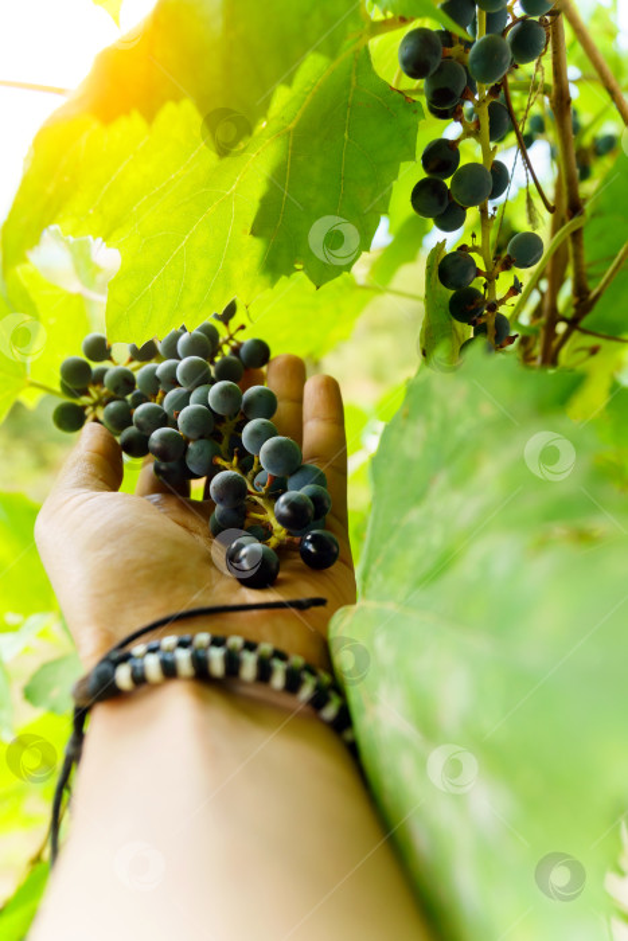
Q1. Please verify whether the lens is less than 70 cm from the cluster of black grape seen at [207, 437]. Answer yes or no.
A1. yes

Q2. Is the bracelet cord less than 20 cm out from the lens? Answer yes or no.
A2. no

Q3. Camera distance of the spot at [148, 94] in cm? No need to be exact.
A3. 25

Q4. Range to the spot at [140, 584] in cm? No need to be exact.
A4. 29

Q5. From this vantage point, how far off is the spot at [327, 749] in cm? No need to be exact.
A5. 25

Q6. I want to know how far the cluster of black grape seen at [207, 437] is from the spot at [148, 94]. Give it in cm. No need to be exact.
A6. 10

